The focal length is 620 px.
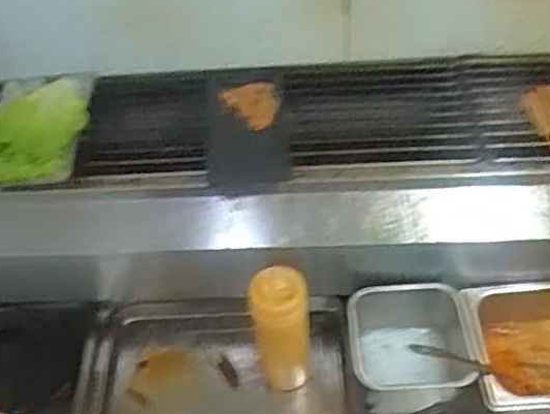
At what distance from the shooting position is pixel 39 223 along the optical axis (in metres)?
0.77

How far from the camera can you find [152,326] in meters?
0.88

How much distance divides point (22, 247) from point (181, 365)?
0.855 feet

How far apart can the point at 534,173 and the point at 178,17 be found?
598mm

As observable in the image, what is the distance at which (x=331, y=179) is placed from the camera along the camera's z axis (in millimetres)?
750

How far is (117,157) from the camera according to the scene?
78.5 centimetres

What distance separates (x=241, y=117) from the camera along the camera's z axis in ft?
2.66

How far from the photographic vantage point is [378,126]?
0.77 metres

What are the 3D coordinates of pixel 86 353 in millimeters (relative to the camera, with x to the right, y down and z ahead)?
(-268, 208, 880)

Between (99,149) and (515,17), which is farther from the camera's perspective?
(515,17)

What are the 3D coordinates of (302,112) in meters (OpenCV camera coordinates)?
(0.036, -0.122, 0.796)

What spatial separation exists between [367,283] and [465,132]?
222mm

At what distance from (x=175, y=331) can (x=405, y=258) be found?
0.34 metres

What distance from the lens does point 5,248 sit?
77.6 cm

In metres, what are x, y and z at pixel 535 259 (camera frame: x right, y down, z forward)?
(0.314, 0.063, 0.754)

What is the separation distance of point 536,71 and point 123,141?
0.55 metres

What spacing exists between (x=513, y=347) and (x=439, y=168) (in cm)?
25.4

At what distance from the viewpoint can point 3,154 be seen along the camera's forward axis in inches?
30.25

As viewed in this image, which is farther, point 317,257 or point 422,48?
point 422,48

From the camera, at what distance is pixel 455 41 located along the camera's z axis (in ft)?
3.08
